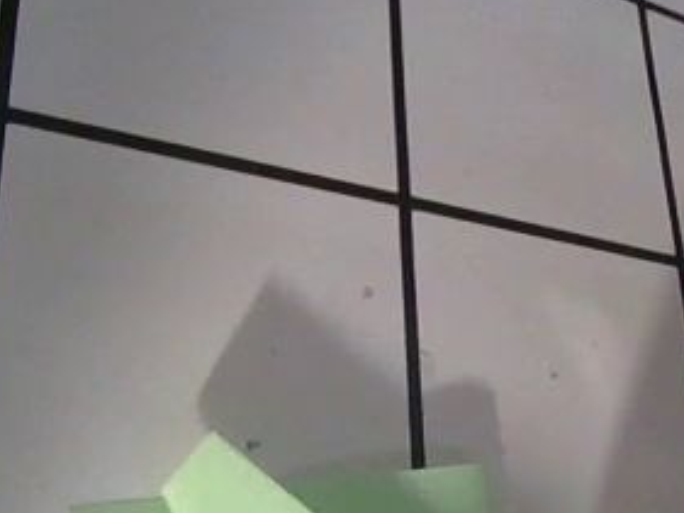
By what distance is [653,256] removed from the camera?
0.291m

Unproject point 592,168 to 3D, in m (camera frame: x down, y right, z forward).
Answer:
(-0.027, 0.077, 0.293)

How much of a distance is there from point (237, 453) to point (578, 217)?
0.134 meters

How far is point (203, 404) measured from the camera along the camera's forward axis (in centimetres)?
21.0

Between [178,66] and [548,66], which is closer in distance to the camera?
[178,66]

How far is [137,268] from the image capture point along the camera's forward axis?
0.708 ft

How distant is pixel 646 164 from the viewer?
0.305 metres

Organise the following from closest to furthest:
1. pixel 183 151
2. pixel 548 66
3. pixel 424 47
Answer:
pixel 183 151 → pixel 424 47 → pixel 548 66

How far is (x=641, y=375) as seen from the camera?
0.884 ft

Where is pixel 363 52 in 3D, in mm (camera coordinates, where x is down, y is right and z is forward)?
(-55, 7, 270)

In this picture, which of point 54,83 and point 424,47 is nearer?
point 54,83

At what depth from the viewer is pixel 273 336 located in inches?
8.80

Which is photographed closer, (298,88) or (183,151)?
(183,151)

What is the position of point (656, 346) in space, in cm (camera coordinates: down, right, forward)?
(2.7, 9.3, 27.7)

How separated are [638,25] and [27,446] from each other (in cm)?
24.5

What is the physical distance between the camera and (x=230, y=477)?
0.198 meters

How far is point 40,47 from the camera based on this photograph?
22.7cm

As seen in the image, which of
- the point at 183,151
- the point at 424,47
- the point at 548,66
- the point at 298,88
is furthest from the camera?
the point at 548,66

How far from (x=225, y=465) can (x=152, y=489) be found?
0.61 inches

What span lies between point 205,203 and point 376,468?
7.3 centimetres

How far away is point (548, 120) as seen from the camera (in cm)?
29.3

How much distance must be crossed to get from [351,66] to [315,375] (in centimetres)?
8.9
